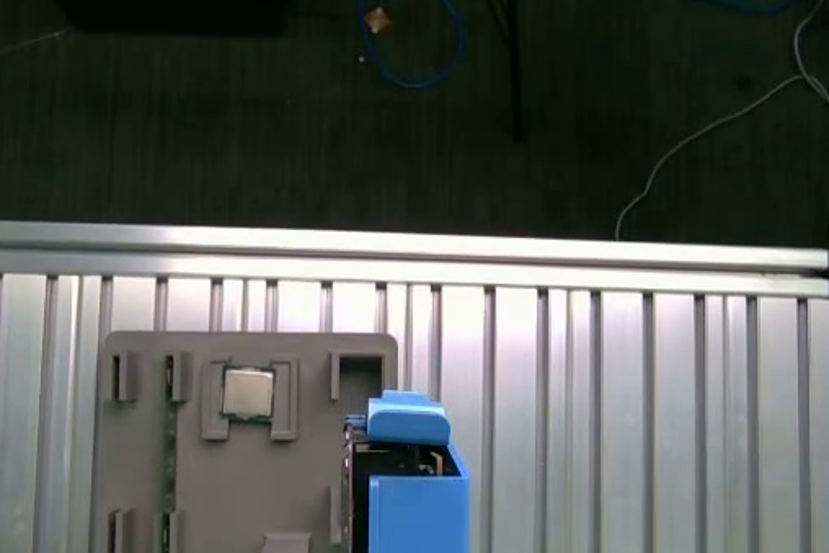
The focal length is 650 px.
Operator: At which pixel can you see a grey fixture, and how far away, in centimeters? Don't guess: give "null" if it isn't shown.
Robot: (222, 517), 45 cm
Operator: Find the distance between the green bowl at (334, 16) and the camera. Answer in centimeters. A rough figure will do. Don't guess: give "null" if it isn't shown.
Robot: null
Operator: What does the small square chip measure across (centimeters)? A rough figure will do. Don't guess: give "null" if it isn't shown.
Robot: 3 cm
